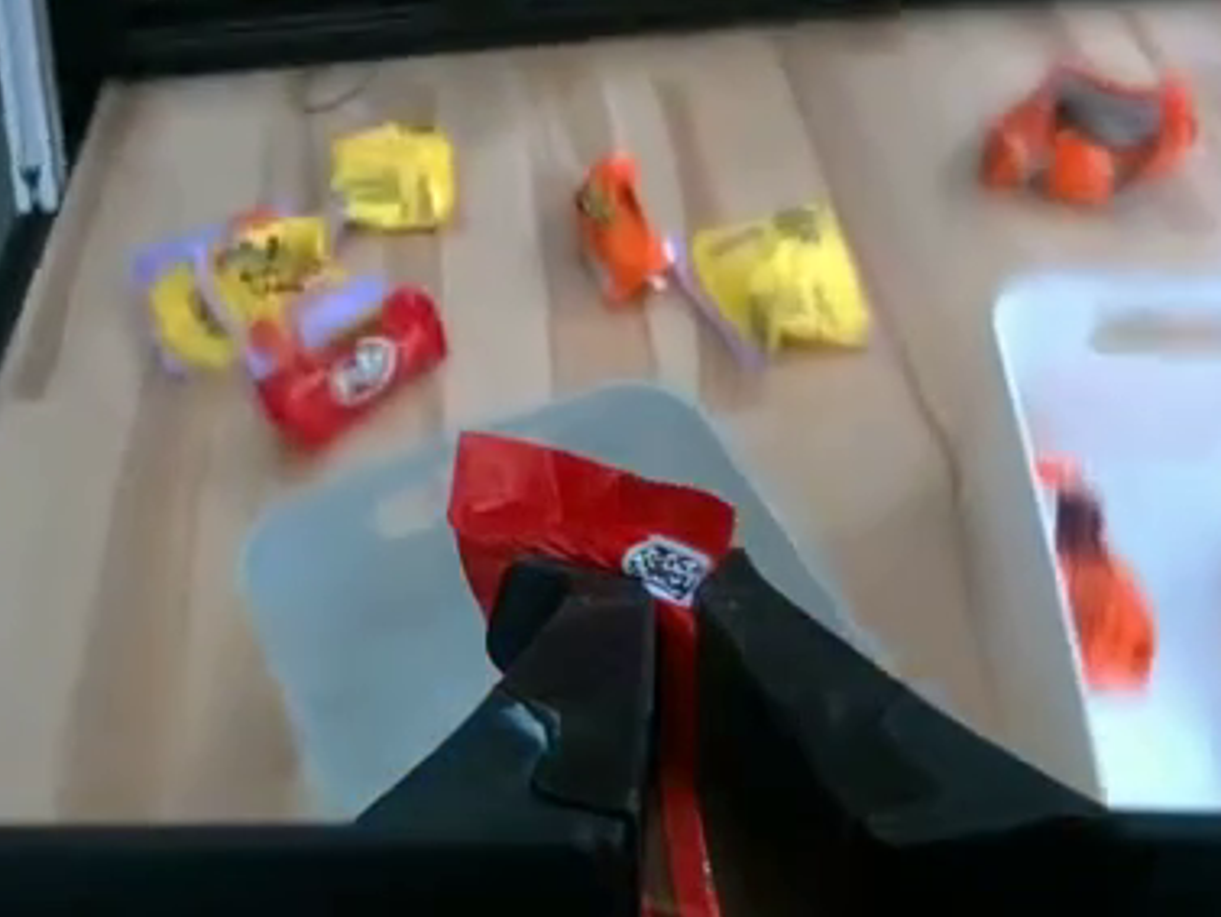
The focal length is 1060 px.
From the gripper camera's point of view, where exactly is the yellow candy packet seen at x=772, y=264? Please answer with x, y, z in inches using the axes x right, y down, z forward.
[3.1, -2.7, 17.3]
